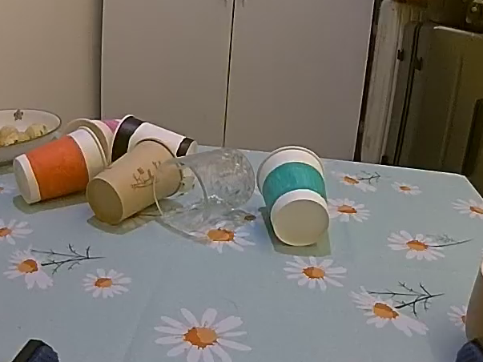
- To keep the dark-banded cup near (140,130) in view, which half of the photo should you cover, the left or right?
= right
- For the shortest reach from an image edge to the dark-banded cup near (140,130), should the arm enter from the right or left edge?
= left
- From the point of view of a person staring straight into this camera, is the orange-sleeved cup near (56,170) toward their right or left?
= right
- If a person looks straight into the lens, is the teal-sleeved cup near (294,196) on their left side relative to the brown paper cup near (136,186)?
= yes
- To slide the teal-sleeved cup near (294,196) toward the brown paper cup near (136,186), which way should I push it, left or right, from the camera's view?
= left
